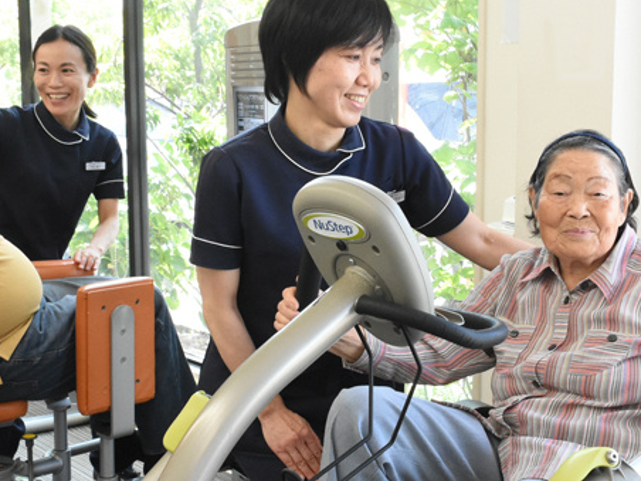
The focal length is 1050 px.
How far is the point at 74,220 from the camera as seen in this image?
3580 mm

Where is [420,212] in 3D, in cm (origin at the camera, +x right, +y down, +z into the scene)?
(19, -6, 210)

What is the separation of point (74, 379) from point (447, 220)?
1.01 meters

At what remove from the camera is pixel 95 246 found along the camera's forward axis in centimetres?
339

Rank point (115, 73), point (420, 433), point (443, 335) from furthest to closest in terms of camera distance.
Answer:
point (115, 73) → point (420, 433) → point (443, 335)

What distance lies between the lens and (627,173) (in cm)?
192

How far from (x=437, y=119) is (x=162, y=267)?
1766mm

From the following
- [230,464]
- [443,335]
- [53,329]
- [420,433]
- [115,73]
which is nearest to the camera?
[443,335]

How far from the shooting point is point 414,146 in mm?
2073

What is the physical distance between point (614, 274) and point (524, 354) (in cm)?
21

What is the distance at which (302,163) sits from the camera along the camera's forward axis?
6.33 ft

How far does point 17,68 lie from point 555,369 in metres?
4.21

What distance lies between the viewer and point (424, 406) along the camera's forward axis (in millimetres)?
1801

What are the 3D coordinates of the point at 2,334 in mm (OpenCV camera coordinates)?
(-728, 214, 2346)

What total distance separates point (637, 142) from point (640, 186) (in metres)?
0.10

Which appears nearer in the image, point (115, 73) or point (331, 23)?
point (331, 23)

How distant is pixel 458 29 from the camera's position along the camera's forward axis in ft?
10.5

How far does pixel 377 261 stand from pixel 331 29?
69cm

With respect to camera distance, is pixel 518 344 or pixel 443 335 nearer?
pixel 443 335

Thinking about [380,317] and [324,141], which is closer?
[380,317]

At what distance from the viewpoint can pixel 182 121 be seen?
14.6 feet

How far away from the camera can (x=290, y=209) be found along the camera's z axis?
1918mm

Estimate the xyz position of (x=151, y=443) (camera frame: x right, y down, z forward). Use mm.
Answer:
(-441, 530, 2703)
